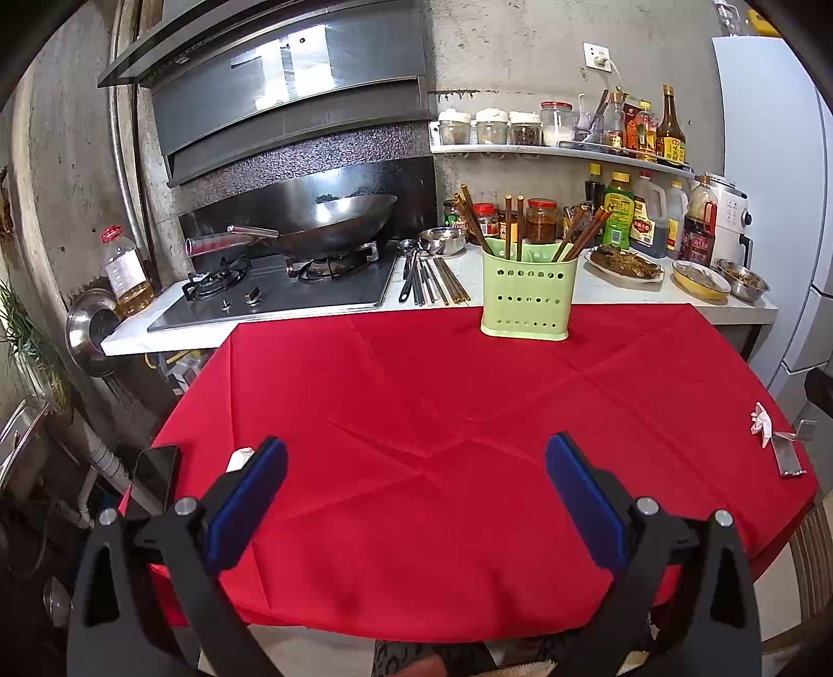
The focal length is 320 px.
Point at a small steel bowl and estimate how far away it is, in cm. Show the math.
Position in the image: (438, 240)
Endpoints: (419, 241), (466, 241)
Apparent span = 466 - 419 = 47 px
Physical span: about 12.1 cm
Depth = focal length * physical span / apparent span = 320 * 12.1 / 47 = 82.4 cm
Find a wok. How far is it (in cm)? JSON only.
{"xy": [337, 226], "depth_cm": 59.8}
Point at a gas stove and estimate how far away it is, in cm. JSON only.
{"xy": [285, 276], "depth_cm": 79.8}
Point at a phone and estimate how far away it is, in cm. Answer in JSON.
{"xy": [154, 473], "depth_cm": 29.4}
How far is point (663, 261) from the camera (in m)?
0.733
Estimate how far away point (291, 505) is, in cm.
28.6
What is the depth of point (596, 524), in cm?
7.0
